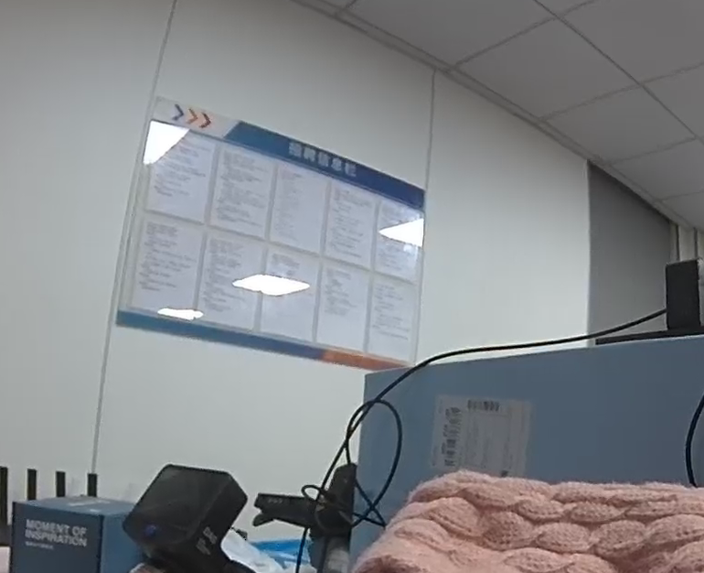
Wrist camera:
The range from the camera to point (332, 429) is 239cm.
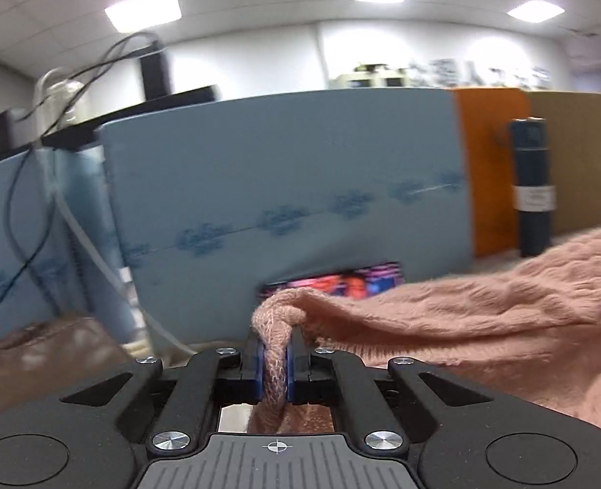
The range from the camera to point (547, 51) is 393cm.
